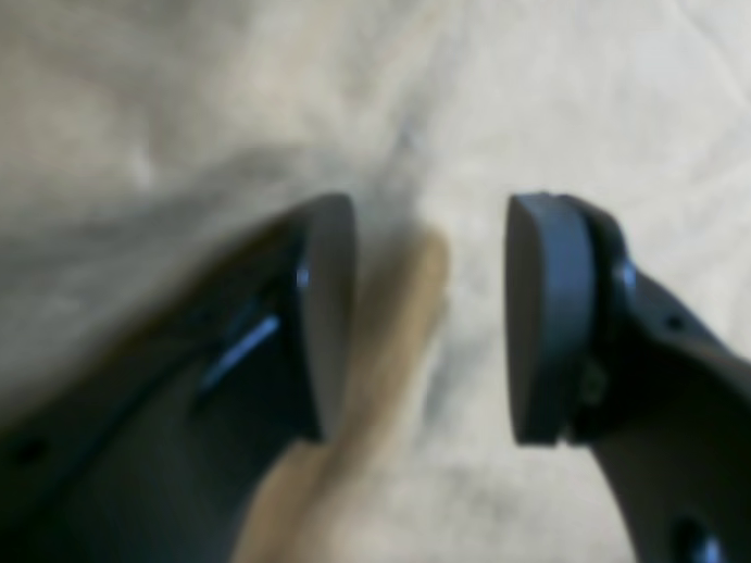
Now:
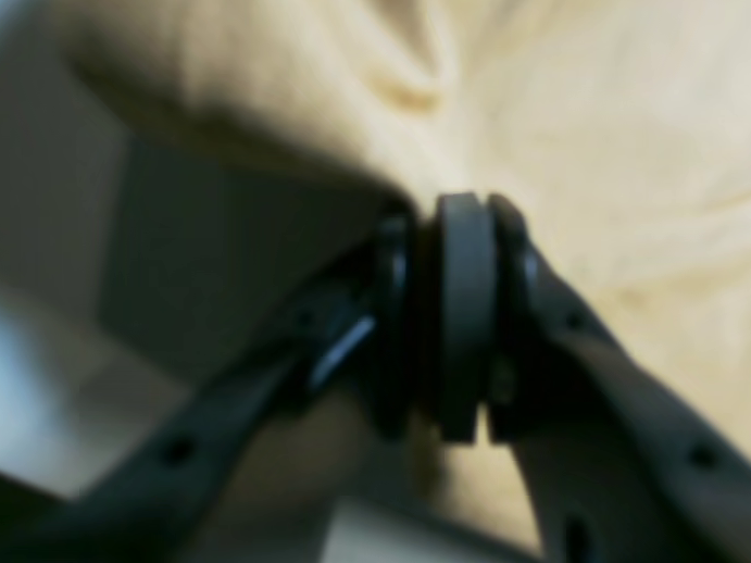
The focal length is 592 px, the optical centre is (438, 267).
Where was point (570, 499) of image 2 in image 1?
on the gripper
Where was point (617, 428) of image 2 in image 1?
on the gripper
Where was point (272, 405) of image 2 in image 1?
on the gripper
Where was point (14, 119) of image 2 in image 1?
out of view
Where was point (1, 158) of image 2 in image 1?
out of view
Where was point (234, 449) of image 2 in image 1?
on the gripper
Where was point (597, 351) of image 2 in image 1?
on the gripper
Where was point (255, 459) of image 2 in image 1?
on the gripper
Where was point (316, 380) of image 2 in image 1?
on the gripper
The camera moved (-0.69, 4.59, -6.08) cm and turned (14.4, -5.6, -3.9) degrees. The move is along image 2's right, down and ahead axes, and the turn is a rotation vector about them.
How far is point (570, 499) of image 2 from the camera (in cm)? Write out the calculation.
Same point in image 1: it moves with the camera, so can't triangulate
Depth ≈ 8.1 cm
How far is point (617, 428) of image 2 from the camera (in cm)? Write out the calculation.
Same point in image 1: it moves with the camera, so can't triangulate
Depth ≈ 6.7 cm
